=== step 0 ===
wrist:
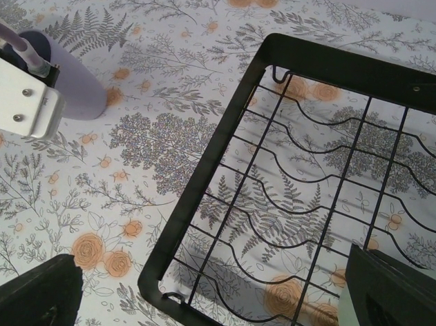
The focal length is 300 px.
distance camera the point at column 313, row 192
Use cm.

Approximately 31.7cm

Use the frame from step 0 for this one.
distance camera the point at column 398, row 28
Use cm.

Approximately 38.4cm

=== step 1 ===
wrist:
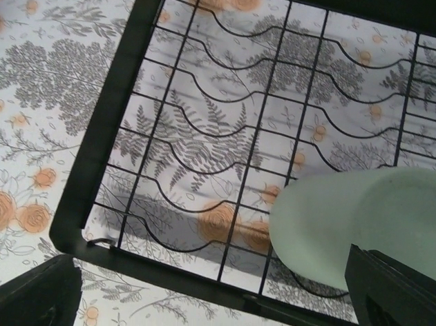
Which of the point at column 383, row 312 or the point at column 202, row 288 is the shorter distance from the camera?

The point at column 383, row 312

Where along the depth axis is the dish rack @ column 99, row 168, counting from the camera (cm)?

Approximately 27.1cm

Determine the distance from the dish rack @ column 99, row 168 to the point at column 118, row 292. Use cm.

Approximately 11.3cm

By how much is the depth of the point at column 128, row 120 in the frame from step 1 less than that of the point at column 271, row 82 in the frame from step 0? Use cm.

8.1cm

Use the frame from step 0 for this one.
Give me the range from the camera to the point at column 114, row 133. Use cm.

Approximately 37.9cm

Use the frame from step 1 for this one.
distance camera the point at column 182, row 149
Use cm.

Approximately 29.1cm

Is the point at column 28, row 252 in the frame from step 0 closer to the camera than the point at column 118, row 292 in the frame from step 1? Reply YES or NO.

NO

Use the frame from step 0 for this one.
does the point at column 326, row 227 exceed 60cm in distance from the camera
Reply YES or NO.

NO

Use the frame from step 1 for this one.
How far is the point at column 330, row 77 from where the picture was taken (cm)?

Approximately 30.6cm

